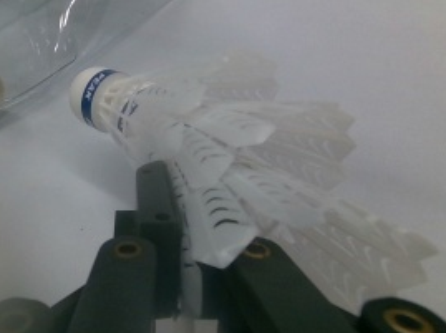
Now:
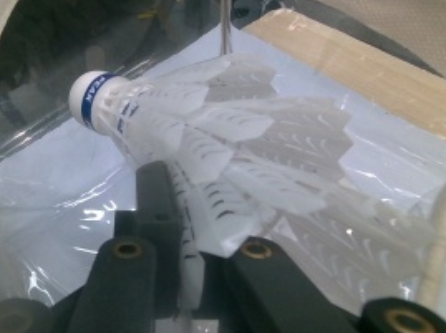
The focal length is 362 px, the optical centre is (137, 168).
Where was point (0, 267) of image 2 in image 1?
out of view
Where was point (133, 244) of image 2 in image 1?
on the gripper
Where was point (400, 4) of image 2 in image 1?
out of view
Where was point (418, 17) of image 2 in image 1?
out of view
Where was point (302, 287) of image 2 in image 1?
on the gripper
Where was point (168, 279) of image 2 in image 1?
on the gripper
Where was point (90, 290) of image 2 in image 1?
on the gripper
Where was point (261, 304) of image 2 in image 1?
on the gripper
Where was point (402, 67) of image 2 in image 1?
out of view
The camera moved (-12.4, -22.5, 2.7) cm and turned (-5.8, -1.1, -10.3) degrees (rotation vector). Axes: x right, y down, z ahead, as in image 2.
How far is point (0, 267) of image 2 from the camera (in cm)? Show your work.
Match in image 1: out of view, so can't triangulate
Depth ≈ 26.6 cm
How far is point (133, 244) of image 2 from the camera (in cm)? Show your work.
Match in image 1: it moves with the camera, so can't triangulate
Depth ≈ 7.0 cm
